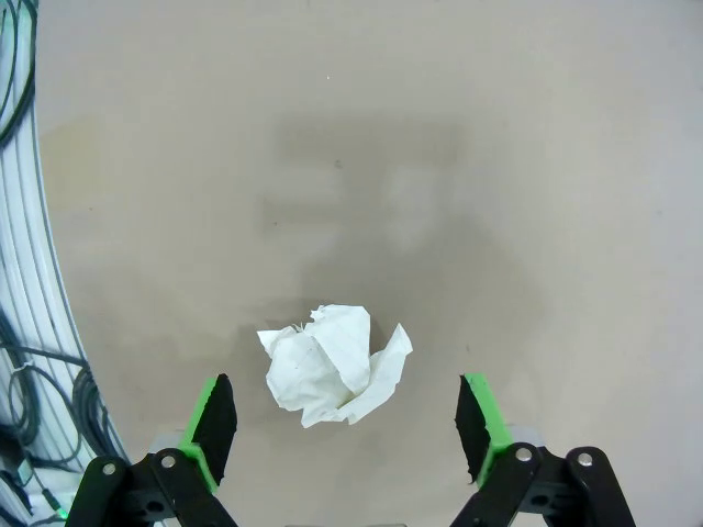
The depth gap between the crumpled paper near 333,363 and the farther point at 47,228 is 16.0 cm.
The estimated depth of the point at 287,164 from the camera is 16.3 cm.
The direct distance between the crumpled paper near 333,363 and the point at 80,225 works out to 14.4 cm.
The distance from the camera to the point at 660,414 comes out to 19.1 cm.
